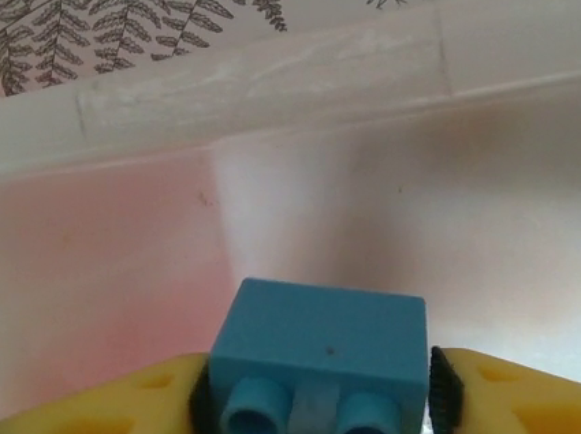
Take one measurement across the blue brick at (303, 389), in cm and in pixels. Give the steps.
Physical span ~ 3.3 cm
Opposite edges: (209, 389), (427, 389)
Span in pixels = 427 - 209 = 218 px
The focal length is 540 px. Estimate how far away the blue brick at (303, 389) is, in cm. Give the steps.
Distance from the camera = focal length * physical span / span in pixels = 540 * 3.3 / 218 = 8.2 cm
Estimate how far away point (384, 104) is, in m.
0.129
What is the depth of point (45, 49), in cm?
16.1
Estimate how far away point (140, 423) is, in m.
0.067
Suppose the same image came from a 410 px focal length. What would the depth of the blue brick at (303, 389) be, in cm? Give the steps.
Distance from the camera = focal length * physical span / span in pixels = 410 * 3.3 / 218 = 6.2 cm
